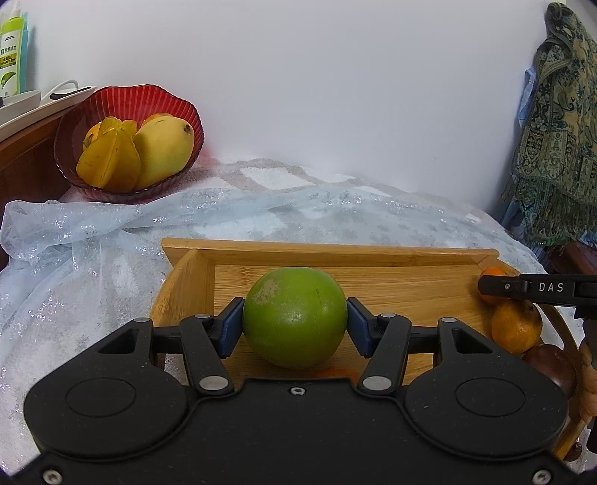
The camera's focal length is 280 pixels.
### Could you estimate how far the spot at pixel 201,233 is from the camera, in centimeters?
25.9 centimeters.

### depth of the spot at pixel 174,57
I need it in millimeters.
I'd estimate 374 millimeters.

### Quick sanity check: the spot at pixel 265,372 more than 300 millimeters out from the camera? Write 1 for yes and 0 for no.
0

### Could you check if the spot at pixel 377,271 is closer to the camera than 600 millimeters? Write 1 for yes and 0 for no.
1

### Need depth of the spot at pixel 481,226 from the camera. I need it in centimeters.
Close to 43.8 centimeters.

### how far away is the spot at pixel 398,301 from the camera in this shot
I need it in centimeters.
Somewhere near 22.2 centimeters.

